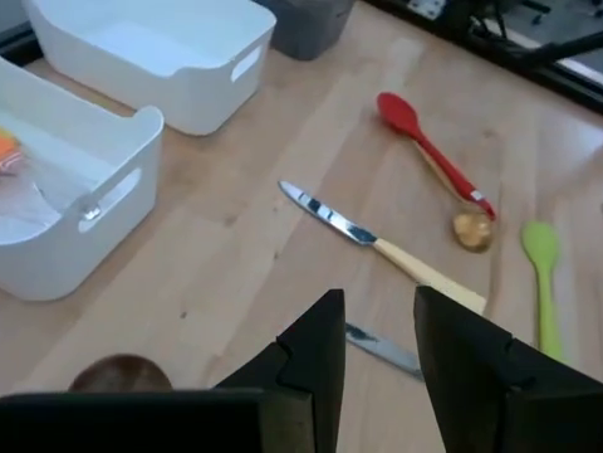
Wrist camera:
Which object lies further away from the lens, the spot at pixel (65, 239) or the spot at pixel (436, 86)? The spot at pixel (436, 86).
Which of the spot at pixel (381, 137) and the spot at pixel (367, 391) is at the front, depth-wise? The spot at pixel (367, 391), I think.
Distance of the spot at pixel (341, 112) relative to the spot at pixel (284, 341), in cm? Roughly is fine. Close to 43 cm.
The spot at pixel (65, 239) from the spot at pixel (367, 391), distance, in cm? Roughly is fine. My estimate is 21 cm.
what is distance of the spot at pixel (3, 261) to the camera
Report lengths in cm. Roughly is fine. 23 cm or so.
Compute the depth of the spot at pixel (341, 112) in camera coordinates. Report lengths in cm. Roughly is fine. Somewhere near 47 cm.
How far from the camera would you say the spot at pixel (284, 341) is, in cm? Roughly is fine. 8 cm from the camera.
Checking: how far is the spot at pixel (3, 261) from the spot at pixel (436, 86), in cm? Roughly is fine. Roughly 53 cm.
